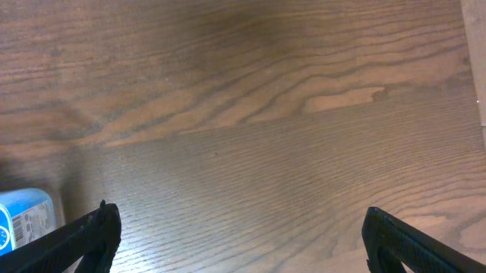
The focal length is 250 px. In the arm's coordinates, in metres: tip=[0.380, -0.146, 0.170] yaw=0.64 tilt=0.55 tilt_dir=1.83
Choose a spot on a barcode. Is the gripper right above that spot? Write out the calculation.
Barcode: at (17, 219)
Spot straight below the gripper: (204, 179)
Offset right in the image ≈ -0.148 m
Offset up in the image ≈ -0.025 m
Image right, in the arm's axes = (cos(yaw), sin(yaw)) = (cos(0.64), sin(0.64)) = (0.802, 0.597)
Image up, in the arm's axes = (-sin(yaw), cos(yaw)) = (-0.597, 0.802)
Move = offset right × image right + offset up × image up = -0.148 × (0.802, 0.597) + (-0.025) × (-0.597, 0.802) = (-0.104, -0.108) m
New position = tip + move = (0.380, -0.146) + (-0.104, -0.108) = (0.276, -0.254) m
Length of the move = √((-0.104)² + (-0.108)²) = 0.150 m
Lined up (within 0.02 m)? 0.150 ≥ 0.02, so no
